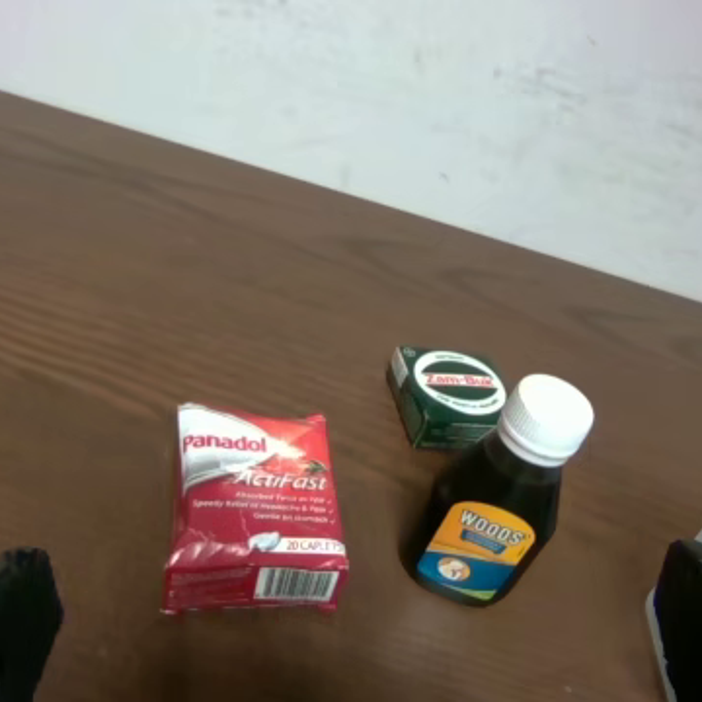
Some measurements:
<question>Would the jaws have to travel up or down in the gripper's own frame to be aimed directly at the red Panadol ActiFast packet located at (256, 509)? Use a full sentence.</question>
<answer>In the tool frame, the vertical direction toward the red Panadol ActiFast packet located at (256, 509) is down.</answer>
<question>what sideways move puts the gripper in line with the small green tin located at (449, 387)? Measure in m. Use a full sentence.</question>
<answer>The off-center distance of the small green tin located at (449, 387) from the gripper centerline is 0.061 m to the right.</answer>
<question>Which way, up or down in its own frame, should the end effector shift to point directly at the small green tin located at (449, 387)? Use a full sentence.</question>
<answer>To aim directly at the small green tin located at (449, 387), the end effector must shift, in its own frame, down.</answer>
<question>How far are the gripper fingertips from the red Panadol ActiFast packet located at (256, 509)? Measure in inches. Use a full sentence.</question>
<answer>Measured from the fingertips, the red Panadol ActiFast packet located at (256, 509) is 6.4 in away.</answer>
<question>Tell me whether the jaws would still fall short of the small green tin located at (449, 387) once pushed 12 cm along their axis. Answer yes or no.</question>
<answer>Yes.</answer>
